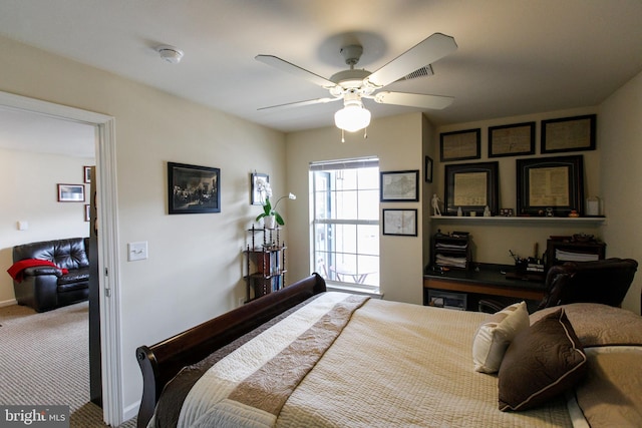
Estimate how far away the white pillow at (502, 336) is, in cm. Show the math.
Edges: (523, 301), (475, 371)
Real span ≈ 39.9 cm
Span in pixels = √((523 − 475)² + (371 − 301)²) = 85 px
Focal length ≈ 290 px
Depth = focal length × real span / span in pixels = 290 × 39.9 / 85 = 136.1 cm
